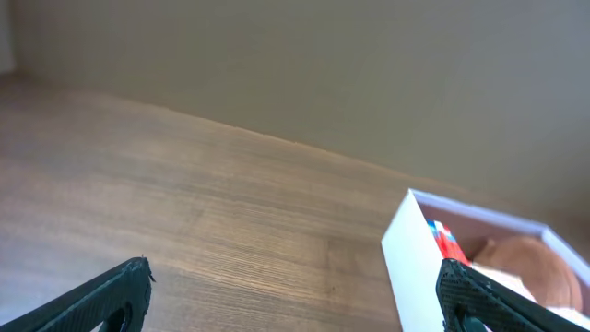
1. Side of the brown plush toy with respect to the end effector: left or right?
Right
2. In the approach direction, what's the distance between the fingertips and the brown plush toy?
0.188 metres
